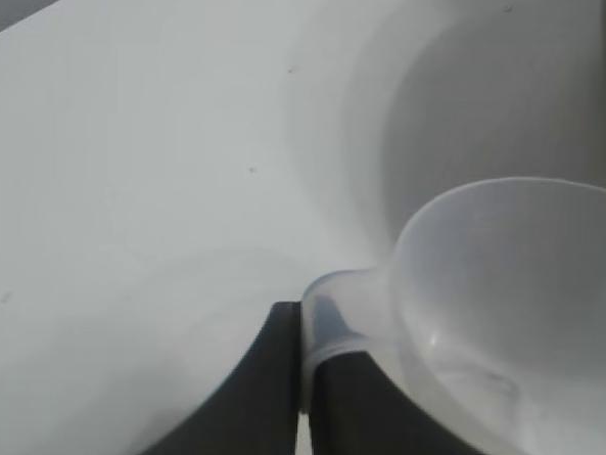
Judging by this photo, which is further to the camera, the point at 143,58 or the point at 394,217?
the point at 143,58

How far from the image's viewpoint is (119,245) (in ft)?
0.722

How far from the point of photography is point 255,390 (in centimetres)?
8.3

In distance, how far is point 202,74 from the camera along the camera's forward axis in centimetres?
26.3

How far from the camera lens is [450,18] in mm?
274

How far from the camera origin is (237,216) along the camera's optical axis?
22.4cm

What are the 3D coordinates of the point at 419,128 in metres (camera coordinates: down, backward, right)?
(-0.045, -0.241, 0.053)

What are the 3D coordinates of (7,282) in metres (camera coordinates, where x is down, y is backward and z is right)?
(0.022, -0.215, -0.118)

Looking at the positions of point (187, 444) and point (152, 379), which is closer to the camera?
point (187, 444)

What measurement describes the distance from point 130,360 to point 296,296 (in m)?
0.066

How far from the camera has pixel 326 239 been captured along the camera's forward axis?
217 millimetres

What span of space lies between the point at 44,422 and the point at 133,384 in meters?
0.032

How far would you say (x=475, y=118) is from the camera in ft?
0.793

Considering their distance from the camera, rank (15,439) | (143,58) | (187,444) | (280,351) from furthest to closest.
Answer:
(143,58) > (15,439) > (280,351) > (187,444)

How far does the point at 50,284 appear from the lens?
213 millimetres

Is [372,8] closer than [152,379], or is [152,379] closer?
[152,379]

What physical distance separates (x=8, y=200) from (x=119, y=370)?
3.75 inches

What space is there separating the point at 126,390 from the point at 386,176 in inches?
5.26

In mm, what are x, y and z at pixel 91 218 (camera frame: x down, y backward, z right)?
(-4, -227, -90)

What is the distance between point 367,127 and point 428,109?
3.0cm

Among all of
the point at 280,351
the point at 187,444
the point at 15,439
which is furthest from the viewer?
the point at 15,439

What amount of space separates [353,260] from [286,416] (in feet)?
0.455

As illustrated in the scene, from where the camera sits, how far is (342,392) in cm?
8.2
